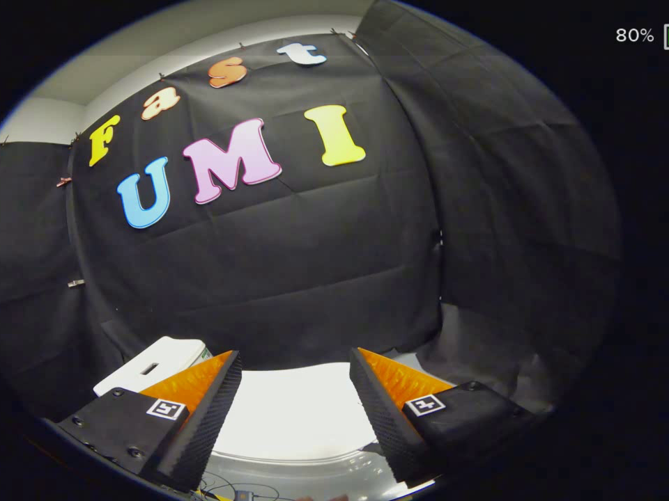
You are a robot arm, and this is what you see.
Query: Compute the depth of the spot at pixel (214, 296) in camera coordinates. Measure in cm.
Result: Approx. 88.0 centimeters.
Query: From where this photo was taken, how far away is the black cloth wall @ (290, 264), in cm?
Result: Approx. 89.2 centimeters.
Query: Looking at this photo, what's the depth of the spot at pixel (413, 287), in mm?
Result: Approx. 984 millimeters.
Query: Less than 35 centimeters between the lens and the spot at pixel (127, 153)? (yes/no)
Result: No.
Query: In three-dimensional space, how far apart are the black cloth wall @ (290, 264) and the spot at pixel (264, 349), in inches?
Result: Approx. 20.8 inches.
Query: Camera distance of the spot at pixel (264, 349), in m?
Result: Approx. 0.968 meters.
